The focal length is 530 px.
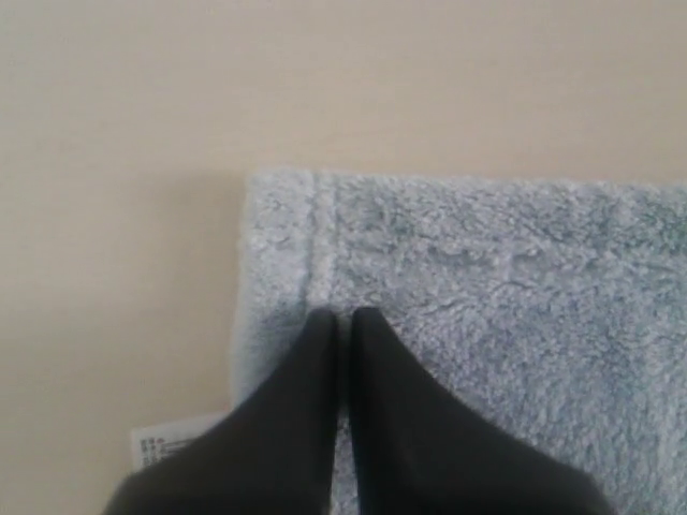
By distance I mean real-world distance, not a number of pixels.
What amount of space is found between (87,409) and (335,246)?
76 millimetres

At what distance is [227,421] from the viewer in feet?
0.235

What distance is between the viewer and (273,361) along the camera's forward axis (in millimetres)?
131

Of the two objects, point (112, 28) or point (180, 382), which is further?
point (112, 28)

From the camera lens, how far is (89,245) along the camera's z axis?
0.146 metres

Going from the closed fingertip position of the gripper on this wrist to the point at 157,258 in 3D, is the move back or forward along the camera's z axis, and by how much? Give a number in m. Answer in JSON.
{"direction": "forward", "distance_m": 0.023}

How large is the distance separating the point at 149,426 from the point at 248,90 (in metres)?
0.093

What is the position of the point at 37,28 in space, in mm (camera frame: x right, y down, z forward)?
(-93, -63, 163)

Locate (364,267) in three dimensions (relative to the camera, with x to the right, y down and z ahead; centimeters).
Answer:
(0.6, 0.8, 13.1)

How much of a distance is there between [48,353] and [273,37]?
10.6 centimetres

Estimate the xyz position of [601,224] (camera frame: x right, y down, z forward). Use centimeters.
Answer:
(6.3, -0.2, 12.9)

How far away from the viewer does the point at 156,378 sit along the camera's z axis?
136 mm

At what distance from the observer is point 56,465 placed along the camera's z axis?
135 millimetres

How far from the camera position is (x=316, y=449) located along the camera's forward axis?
0.065 meters

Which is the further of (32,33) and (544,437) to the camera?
(32,33)

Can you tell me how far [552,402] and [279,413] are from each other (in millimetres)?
80

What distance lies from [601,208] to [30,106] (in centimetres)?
16.0

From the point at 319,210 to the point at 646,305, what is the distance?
8.2 cm

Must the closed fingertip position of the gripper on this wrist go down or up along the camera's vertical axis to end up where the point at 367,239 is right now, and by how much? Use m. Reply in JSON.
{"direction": "up", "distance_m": 0.030}

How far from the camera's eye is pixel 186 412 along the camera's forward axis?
0.437ft

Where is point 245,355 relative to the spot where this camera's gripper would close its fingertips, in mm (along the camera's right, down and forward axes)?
(-26, -1, 13)

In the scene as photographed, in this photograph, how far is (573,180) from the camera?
0.132 m

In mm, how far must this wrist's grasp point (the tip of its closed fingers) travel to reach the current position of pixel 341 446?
19

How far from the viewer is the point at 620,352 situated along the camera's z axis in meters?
0.127
